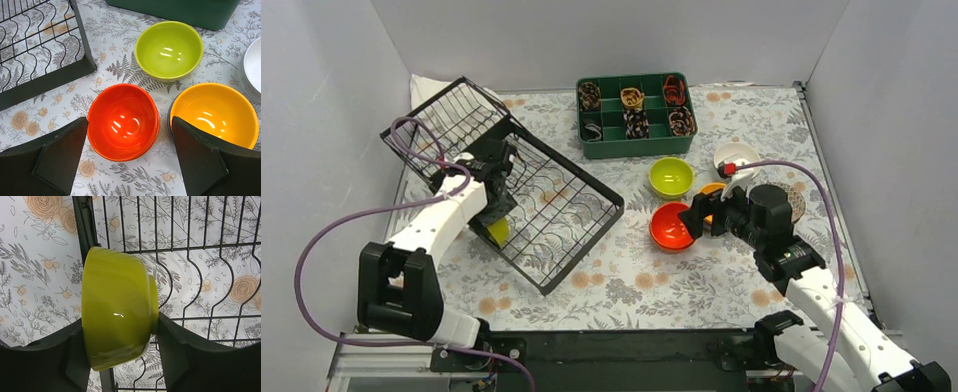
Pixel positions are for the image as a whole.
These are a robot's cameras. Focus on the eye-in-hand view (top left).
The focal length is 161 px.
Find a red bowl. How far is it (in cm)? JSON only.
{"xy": [122, 120], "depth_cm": 27.4}
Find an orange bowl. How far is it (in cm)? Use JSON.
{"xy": [214, 112], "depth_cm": 24.5}
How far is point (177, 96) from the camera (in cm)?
23.4
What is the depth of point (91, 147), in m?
0.296
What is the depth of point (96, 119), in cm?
25.8
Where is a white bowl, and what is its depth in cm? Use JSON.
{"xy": [253, 65], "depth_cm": 28.6}
